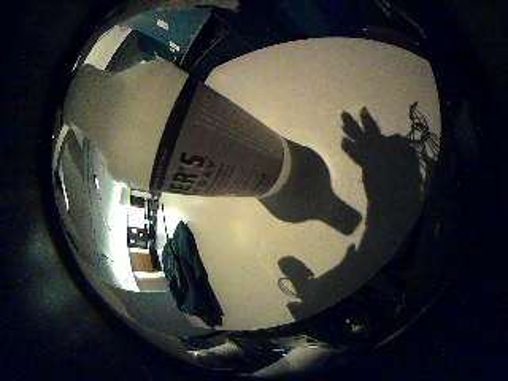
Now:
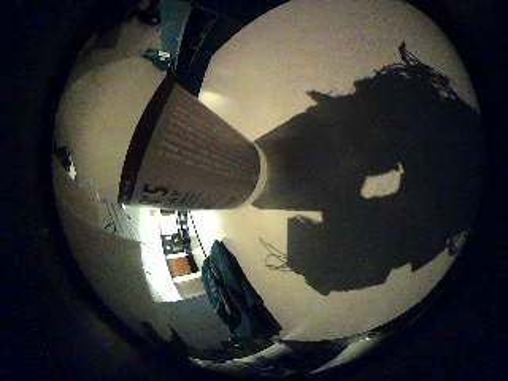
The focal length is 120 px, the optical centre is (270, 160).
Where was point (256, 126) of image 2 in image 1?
hidden
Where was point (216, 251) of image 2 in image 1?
[179, 230]
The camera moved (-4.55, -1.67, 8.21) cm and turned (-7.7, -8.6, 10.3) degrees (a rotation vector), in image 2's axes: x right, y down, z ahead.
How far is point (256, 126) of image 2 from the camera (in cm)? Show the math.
Same point in image 1: hidden, so can't triangulate
Depth by eye ~ 14.7 cm
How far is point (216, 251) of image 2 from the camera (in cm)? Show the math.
Same point in image 1: (179, 230)
Lens distortion: too large to triangulate
Depth by eye ~ 20.5 cm
